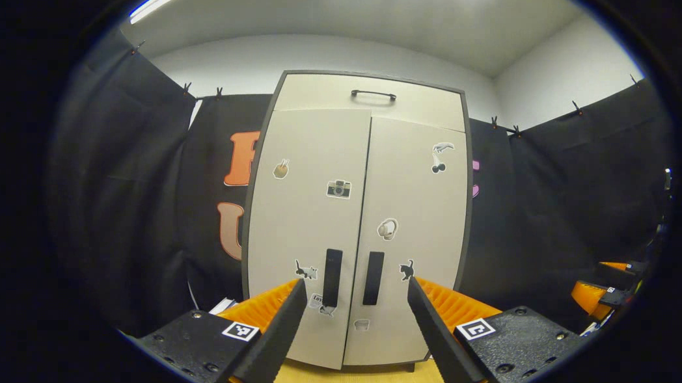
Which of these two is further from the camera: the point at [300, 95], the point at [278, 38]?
The point at [278, 38].
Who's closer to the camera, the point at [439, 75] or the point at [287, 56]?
The point at [287, 56].
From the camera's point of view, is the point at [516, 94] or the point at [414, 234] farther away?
The point at [516, 94].
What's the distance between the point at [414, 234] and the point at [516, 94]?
Around 2.56 metres.
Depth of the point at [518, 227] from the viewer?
Around 0.81 metres.
